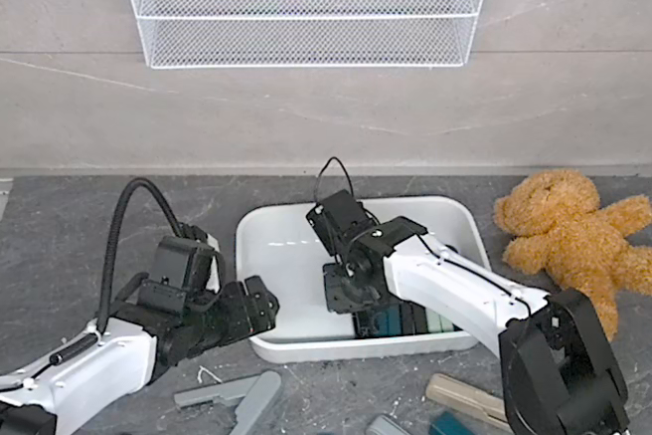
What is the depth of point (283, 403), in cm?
96.7
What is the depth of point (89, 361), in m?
0.59
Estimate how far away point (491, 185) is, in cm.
122.1
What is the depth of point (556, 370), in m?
0.61
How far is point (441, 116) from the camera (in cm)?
118.5
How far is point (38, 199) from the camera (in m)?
1.21
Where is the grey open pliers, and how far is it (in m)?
(251, 396), 0.948 m
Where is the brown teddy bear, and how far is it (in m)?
(557, 219), 1.077 m
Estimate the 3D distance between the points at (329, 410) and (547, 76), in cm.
61.3
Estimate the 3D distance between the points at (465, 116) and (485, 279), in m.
0.55
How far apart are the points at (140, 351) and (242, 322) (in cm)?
19.7
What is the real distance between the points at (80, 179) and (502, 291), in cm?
80.7
